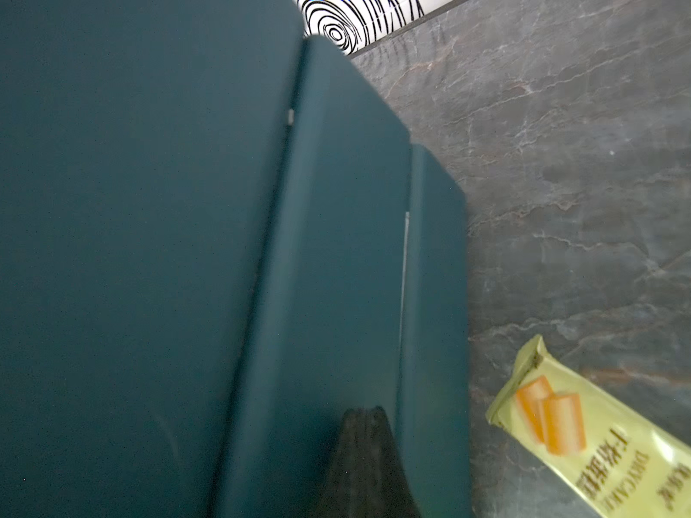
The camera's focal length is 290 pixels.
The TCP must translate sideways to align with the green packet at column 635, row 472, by 11.2 cm right.
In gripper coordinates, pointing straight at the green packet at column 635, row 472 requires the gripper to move down.
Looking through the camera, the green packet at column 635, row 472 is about 11.9 cm away.
